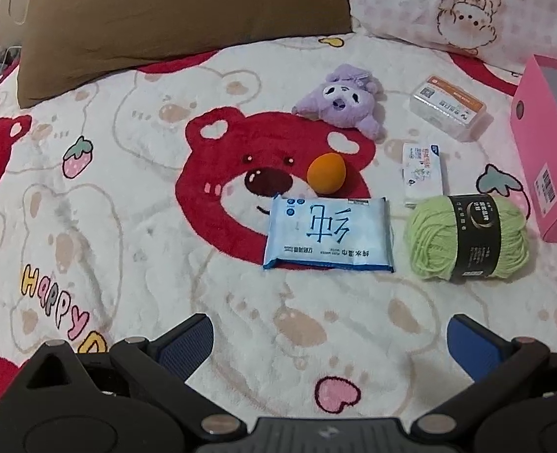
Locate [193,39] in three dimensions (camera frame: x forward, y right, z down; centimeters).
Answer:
(52.2, -14.1, -29.4)

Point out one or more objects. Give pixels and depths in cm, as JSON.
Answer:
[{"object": "orange label", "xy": [450, 108], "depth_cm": 39.9}, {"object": "small white carton", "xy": [422, 170], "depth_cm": 37.8}, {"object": "blue wipes pack", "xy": [330, 233], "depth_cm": 35.4}, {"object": "orange sponge", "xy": [327, 172], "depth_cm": 37.9}, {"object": "purple plush toy", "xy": [339, 101], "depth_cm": 42.2}, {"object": "bed blanket", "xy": [125, 233], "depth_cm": 40.0}]

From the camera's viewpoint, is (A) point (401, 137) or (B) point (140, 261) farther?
(A) point (401, 137)

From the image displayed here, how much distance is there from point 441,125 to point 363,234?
192 millimetres

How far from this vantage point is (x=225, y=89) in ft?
1.64

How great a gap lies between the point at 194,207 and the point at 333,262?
6.48 inches

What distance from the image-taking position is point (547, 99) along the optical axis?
300 mm

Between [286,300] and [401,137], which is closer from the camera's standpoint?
[286,300]

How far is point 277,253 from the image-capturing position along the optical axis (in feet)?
1.15

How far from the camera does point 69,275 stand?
1.225 feet

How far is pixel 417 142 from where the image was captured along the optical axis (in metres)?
0.42

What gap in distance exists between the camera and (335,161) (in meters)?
0.38

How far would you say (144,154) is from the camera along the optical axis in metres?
0.46

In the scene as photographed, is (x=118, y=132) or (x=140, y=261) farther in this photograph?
(x=118, y=132)

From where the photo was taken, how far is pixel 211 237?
38.1cm

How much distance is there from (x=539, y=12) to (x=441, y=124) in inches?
10.32

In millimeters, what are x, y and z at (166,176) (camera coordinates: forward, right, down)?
(434, -138, -60)

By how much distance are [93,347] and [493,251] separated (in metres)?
0.39
